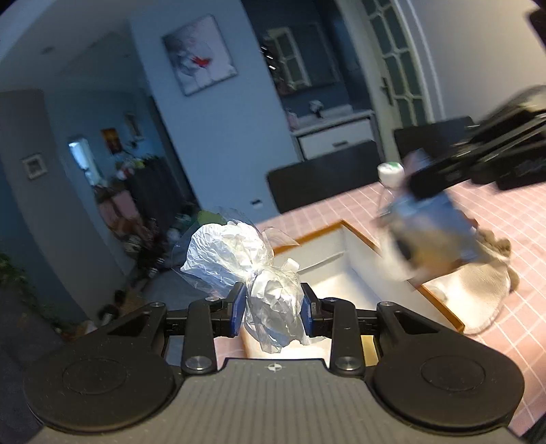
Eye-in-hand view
Check whether the orange-rimmed white box at <355, 232> lies at a greater depth than pixel <287, 161>. (yes/no)
No
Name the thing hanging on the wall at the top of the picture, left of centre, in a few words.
A framed picture
I'm trying to tell which is farther from the camera, the spot at <391, 172> or pixel <388, 149>.
Pixel <388, 149>
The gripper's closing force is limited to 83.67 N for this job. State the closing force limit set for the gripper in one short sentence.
The closing force limit is 83.67 N.
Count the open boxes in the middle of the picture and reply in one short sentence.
There is one open box.
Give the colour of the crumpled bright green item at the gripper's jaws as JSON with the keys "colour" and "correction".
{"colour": "white", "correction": "The crumpled item at the gripper's jaws is white, not bright green."}
